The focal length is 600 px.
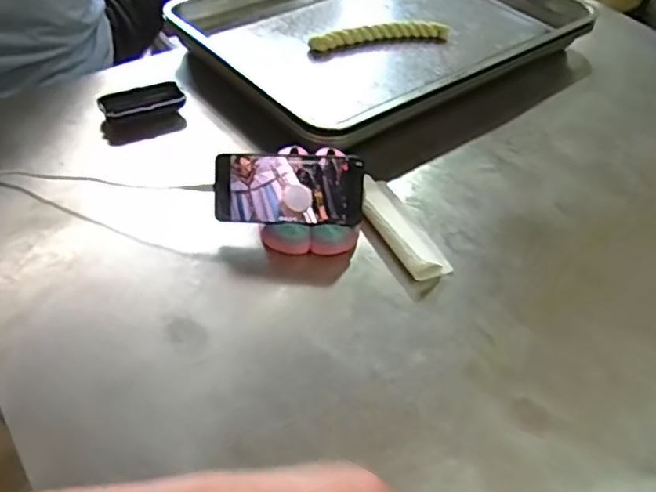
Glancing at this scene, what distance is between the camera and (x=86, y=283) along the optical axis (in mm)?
601

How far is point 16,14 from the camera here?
2.807ft

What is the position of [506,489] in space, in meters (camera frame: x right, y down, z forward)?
(0.144, 0.197, 0.499)

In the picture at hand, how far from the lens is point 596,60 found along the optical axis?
3.198 feet

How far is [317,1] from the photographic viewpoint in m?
1.003

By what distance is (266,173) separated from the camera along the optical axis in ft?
2.088

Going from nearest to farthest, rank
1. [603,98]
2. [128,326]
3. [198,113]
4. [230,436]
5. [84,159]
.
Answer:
1. [230,436]
2. [128,326]
3. [84,159]
4. [198,113]
5. [603,98]

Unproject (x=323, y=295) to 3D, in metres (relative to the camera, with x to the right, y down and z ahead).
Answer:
(-0.005, 0.052, 0.627)

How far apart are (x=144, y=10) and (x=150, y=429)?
904 millimetres

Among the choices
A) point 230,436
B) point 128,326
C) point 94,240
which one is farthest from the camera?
point 94,240

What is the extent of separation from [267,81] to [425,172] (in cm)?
24.5

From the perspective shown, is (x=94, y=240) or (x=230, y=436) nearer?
(x=230, y=436)

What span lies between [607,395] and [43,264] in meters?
0.564

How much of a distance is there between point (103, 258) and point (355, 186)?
27.7 cm

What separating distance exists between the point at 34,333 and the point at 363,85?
541 millimetres

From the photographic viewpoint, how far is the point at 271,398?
0.542 m

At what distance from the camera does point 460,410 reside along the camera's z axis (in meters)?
0.542

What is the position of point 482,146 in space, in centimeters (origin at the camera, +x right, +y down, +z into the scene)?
(20.3, -13.1, 81.2)

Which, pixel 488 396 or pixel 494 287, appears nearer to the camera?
pixel 488 396

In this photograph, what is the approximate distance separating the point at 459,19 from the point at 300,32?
267mm

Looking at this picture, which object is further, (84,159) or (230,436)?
(84,159)

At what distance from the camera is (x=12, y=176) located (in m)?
0.686

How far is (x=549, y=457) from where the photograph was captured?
0.523 metres
